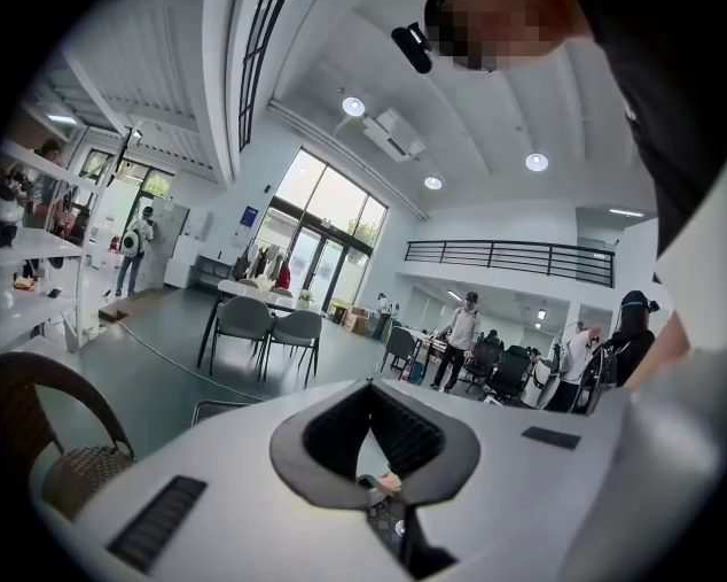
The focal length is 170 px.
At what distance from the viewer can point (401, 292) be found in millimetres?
6585

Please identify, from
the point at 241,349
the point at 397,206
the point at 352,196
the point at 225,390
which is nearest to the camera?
the point at 225,390

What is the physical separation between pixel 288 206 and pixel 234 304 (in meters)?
4.021

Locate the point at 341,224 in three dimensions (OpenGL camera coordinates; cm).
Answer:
(-69.7, 206.6, -518.8)

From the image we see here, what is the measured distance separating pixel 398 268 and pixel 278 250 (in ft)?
13.558

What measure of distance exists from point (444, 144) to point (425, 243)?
10.668 ft

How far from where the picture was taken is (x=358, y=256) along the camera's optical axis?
5.729 m

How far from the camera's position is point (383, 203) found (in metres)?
5.826

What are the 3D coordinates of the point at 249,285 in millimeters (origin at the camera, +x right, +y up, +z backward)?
(-1522, 78, -2094)

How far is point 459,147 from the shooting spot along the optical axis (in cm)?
374.4

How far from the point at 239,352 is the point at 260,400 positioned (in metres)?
0.841

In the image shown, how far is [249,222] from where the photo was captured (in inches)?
144.02

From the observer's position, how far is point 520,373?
216.7 centimetres

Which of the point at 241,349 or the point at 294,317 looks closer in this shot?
the point at 294,317

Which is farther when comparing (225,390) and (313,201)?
(313,201)

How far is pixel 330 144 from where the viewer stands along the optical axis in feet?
13.128

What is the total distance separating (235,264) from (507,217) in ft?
23.825

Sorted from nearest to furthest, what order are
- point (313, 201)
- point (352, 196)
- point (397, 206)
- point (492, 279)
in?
1. point (492, 279)
2. point (313, 201)
3. point (352, 196)
4. point (397, 206)

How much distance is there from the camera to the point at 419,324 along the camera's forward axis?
23.587 feet

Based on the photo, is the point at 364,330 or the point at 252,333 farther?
the point at 364,330

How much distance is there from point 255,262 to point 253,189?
1832 mm

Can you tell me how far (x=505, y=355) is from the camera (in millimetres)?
2454

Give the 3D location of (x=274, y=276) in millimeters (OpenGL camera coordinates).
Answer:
(-2180, 367, -4011)
